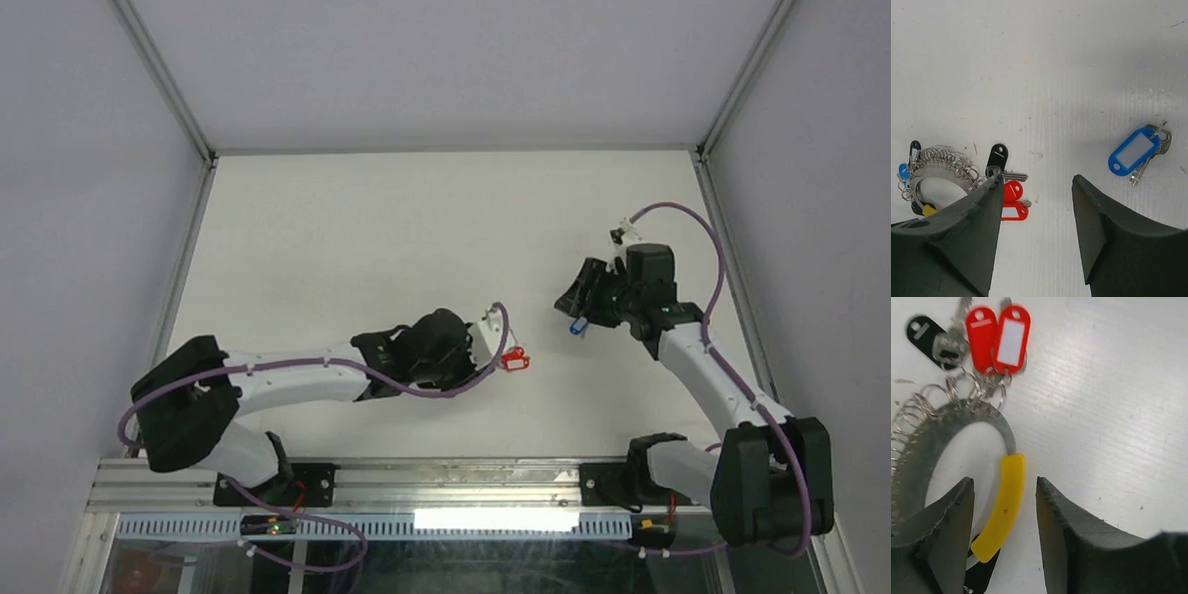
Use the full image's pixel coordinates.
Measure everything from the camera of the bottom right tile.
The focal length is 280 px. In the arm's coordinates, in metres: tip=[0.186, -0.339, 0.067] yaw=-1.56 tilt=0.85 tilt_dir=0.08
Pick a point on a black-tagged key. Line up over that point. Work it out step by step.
Black-tagged key: pixel (925, 332)
Spot straight below the gripper: (1012, 472)
Offset right in the picture ≈ -0.063 m
Offset up in the picture ≈ 0.100 m
Picture right, in the arm's axes = (cos(yaw), sin(yaw)) = (cos(-1.56), sin(-1.56)) = (0.011, -1.000)
Picture up, in the arm's axes = (-sin(yaw), cos(yaw)) = (1.000, 0.011)
Move = offset right × picture right + offset up × picture up = -0.063 × (0.011, -1.000) + 0.100 × (1.000, 0.011) = (0.099, 0.064) m
Goal = tip + move = (0.186, -0.339) + (0.099, 0.064) = (0.285, -0.275) m
Distance to move = √(0.099² + 0.064²) = 0.118 m
Lined up before moving (within 0.02 m)? 0.118 ≥ 0.02, so no
